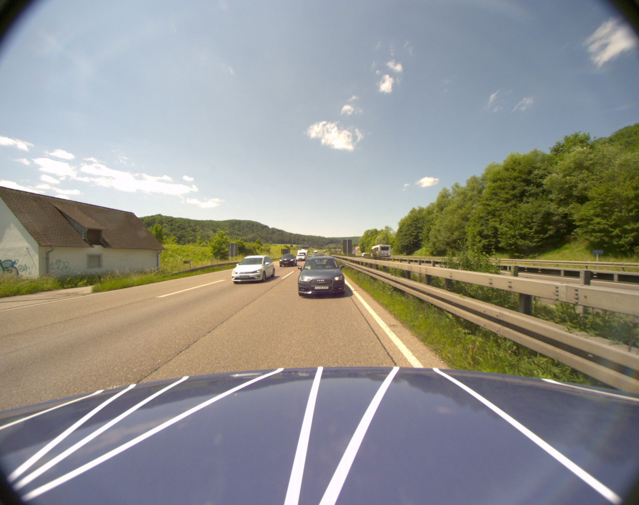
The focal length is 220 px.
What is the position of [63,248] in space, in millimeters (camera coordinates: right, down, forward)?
(-18821, -476, 16396)

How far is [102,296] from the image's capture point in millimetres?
11199

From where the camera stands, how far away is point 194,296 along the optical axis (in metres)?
9.79

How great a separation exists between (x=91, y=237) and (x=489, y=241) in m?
45.0

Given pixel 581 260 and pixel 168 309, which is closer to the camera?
pixel 168 309

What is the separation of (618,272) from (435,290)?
1976 cm

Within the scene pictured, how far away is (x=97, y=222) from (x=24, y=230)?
5.24m

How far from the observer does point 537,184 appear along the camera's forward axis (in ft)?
90.4

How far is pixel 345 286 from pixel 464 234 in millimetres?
37894

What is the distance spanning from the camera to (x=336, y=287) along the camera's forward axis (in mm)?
8080

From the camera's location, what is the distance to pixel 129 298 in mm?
10027

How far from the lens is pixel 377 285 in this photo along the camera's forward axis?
8435 millimetres

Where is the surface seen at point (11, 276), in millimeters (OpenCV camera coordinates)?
(-21332, 1492, 15493)

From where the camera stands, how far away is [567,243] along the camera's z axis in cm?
2470

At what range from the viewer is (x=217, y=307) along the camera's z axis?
24.1 feet

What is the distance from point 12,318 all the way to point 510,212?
40.7 m

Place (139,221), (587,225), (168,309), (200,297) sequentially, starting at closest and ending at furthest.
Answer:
(168,309)
(200,297)
(587,225)
(139,221)

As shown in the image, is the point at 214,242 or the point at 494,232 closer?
the point at 494,232

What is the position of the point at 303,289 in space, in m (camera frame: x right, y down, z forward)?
(-0.58, 1.15, 7.57)

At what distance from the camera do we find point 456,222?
126 feet

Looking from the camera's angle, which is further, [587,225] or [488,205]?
[488,205]

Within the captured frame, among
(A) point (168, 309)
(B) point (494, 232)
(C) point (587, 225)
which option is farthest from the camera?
(B) point (494, 232)

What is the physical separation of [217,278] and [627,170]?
37244mm
